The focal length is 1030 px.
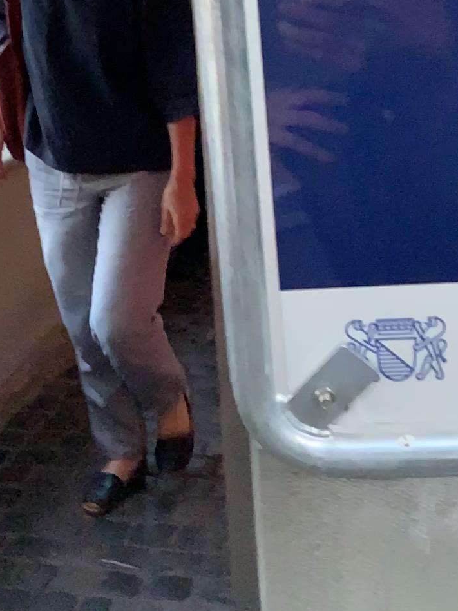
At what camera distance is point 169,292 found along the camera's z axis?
232 cm

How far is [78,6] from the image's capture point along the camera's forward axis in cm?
208

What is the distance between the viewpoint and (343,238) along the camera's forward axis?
1.97 ft

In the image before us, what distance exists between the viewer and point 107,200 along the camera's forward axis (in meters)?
2.23

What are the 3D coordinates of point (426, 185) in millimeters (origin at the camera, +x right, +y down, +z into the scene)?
(112, -68, 582)

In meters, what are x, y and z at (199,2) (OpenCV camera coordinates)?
(-0.03, -0.32, 1.07)

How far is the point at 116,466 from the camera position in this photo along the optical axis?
2504 mm

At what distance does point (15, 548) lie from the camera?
2.41 metres

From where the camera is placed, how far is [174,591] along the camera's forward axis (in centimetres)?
223

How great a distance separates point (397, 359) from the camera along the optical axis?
0.63 m

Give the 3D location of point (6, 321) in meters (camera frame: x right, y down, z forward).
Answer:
(-0.61, 0.04, 2.90)

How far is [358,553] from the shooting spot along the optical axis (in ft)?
4.45
